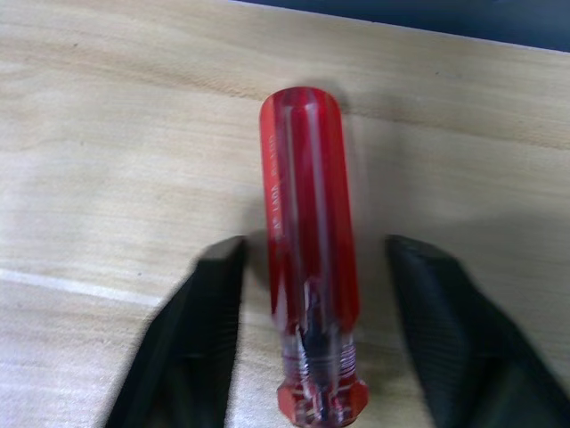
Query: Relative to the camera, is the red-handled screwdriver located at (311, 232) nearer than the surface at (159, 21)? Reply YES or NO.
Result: YES.
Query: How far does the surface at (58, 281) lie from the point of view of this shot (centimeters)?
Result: Roughly 10.5cm.
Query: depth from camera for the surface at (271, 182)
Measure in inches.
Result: Roughly 4.0in.
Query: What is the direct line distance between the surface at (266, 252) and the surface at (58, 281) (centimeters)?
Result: Roughly 6.4cm.
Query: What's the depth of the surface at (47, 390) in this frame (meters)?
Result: Roughly 0.099m.
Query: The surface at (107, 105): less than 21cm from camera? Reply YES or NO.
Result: YES.
